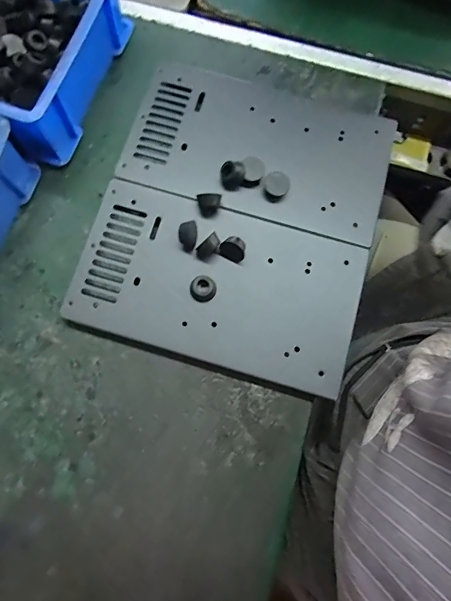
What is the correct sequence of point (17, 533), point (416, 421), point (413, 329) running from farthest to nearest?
1. point (413, 329)
2. point (17, 533)
3. point (416, 421)

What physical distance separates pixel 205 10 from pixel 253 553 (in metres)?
0.572

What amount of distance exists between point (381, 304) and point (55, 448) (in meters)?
0.443

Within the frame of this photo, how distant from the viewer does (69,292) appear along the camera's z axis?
1.249ft

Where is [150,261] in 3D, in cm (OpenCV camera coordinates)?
(-7.3, -3.9, 39.0)

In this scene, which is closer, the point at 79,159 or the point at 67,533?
the point at 67,533

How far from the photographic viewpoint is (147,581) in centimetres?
35.1

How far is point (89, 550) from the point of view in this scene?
35.4 cm

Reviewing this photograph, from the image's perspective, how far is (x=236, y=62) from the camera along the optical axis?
445 millimetres

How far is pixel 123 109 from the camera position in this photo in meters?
0.430

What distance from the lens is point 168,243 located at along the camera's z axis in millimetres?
393

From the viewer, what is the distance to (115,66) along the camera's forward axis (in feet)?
1.460

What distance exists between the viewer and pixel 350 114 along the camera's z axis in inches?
17.04

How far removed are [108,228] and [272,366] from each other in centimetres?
20.6

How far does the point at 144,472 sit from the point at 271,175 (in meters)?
0.303

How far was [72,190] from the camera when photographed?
0.414 m

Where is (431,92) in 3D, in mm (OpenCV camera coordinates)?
(238, -241, 466)

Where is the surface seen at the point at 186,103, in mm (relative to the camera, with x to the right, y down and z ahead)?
(-42, -211, 421)

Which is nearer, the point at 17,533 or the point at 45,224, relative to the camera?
the point at 17,533

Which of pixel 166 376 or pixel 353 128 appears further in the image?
pixel 353 128

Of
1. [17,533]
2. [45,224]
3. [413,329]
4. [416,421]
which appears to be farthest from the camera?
[413,329]

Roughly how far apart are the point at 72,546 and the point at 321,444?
26.9 cm

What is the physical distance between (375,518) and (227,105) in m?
0.393
